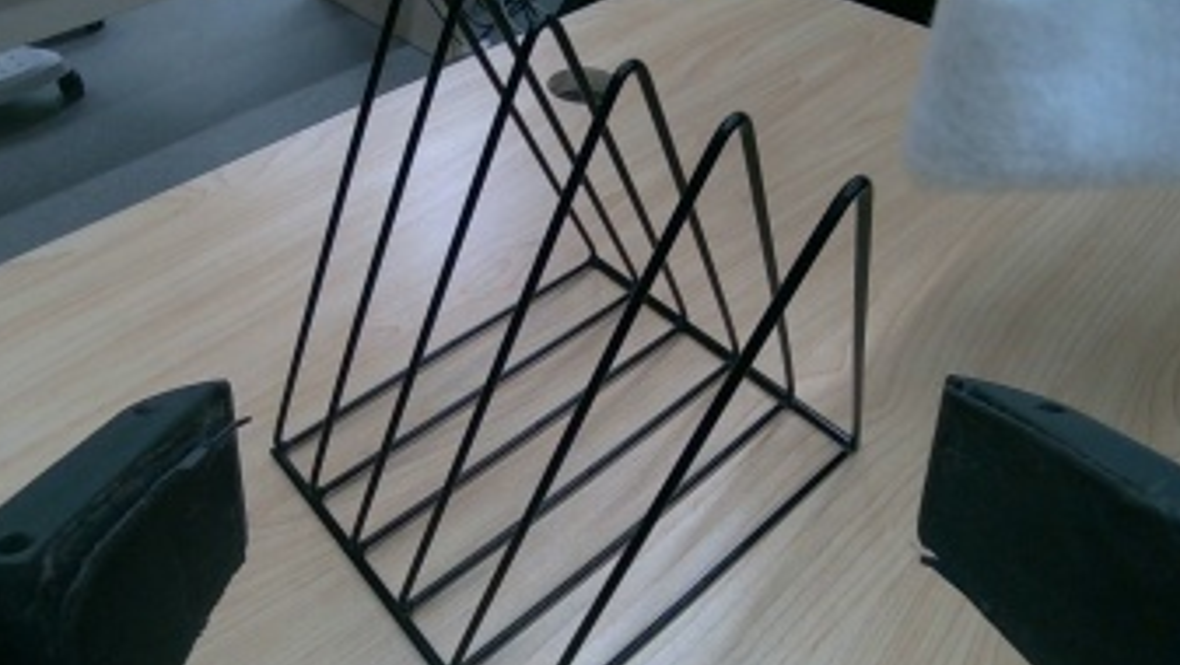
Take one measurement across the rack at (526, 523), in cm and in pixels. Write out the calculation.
Physical span ≈ 25.2 cm
Edges: (313, 284), (783, 519)
Apparent span = √((783 - 313)² + (519 - 284)²) = 525 px
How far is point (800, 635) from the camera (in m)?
0.270
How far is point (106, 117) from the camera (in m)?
1.602
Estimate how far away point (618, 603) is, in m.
0.281
